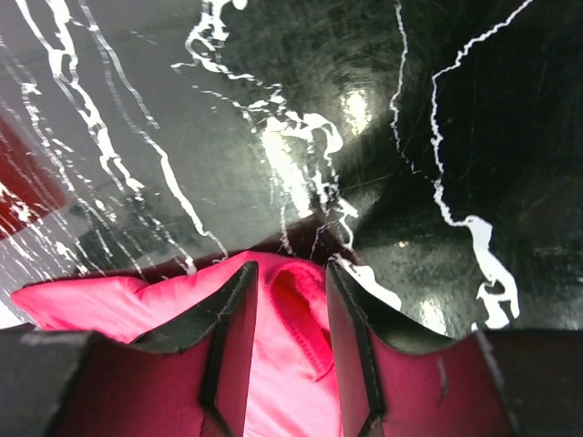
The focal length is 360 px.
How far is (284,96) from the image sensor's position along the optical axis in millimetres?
127

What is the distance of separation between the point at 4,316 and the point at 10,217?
531 mm

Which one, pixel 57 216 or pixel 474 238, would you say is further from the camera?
pixel 57 216

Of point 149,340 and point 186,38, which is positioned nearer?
point 149,340

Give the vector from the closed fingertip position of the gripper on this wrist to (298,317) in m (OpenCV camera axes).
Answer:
(0.003, 0.026, 0.022)

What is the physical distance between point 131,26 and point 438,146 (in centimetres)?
12.9

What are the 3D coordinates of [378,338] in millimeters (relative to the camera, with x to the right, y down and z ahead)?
(17, 23, 72)

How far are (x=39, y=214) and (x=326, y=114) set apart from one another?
0.32 metres

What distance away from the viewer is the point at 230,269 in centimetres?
18.7

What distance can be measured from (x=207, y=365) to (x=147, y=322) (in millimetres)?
263

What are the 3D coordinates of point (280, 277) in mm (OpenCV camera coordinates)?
(-7, 25, 165)

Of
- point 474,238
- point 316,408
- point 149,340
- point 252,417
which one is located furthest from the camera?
point 252,417

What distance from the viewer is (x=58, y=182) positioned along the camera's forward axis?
0.26 m

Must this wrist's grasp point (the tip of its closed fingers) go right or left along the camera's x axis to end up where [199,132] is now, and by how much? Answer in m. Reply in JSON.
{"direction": "left", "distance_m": 0.041}

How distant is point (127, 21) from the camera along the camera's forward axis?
14.4cm

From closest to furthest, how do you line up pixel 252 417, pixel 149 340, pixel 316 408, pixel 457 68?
pixel 149 340 → pixel 457 68 → pixel 316 408 → pixel 252 417

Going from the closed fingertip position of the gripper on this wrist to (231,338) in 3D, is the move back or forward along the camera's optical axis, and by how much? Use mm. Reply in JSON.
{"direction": "back", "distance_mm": 63}

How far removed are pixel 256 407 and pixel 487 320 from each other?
0.21 metres

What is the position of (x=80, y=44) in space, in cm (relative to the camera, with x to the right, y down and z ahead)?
(-10.0, -8.4, 16.5)

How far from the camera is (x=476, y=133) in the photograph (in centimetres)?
10.3

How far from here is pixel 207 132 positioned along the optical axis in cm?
15.7

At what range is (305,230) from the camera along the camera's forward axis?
16.1 cm

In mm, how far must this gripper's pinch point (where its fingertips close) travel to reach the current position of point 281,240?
27

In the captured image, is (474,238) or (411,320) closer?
(411,320)

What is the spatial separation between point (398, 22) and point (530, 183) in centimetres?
6.0

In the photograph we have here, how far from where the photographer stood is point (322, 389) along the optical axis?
18.7cm

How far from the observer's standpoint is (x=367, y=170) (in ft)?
0.42
